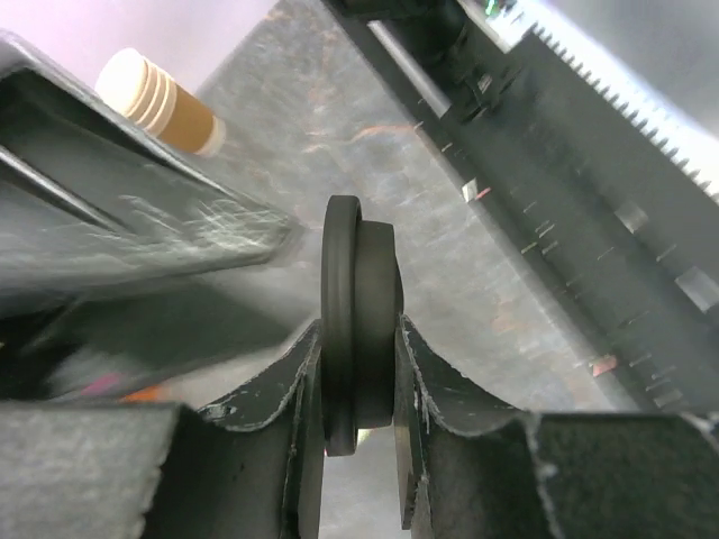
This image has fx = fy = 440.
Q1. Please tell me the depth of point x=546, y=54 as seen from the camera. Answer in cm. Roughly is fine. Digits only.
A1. 39

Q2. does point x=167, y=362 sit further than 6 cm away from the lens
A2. yes

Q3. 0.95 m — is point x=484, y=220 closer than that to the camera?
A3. yes

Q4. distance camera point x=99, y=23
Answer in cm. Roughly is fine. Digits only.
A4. 57

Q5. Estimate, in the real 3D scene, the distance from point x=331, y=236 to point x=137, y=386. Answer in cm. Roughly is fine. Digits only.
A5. 8

